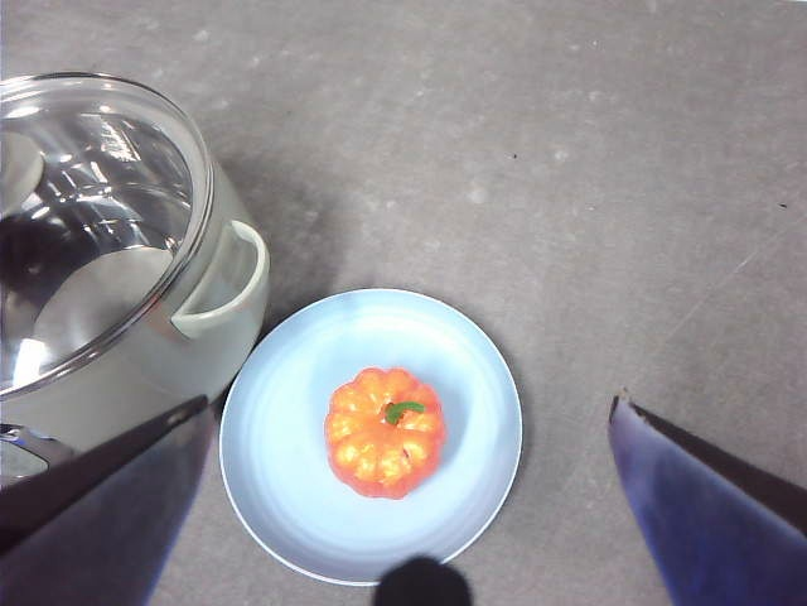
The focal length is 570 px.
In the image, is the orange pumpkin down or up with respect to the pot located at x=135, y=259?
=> Down
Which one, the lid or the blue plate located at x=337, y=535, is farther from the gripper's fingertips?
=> The lid
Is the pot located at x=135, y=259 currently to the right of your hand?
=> No
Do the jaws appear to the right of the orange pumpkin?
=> Yes
